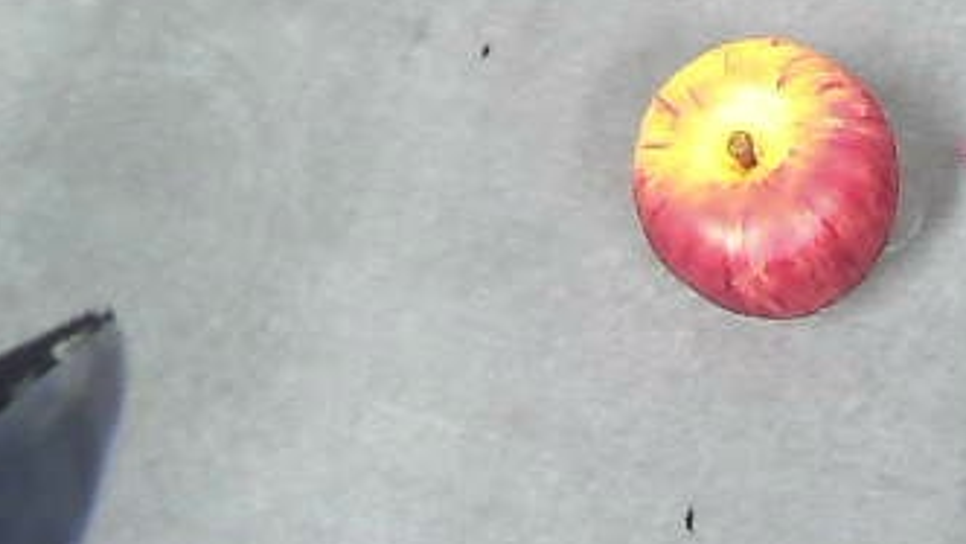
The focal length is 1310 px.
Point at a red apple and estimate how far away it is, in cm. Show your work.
Pixel: (772, 178)
Edges: (766, 39), (766, 318)
Size in pixels = 318 - 39 = 279 px
Physical size: about 7.3 cm
Distance = focal length * physical size / size in pixels = 1310 * 7.3 / 279 = 34.3 cm
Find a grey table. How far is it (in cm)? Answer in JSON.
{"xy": [379, 184], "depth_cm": 41.9}
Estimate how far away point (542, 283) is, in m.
0.395
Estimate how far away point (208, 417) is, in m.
0.394
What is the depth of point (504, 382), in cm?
38.2
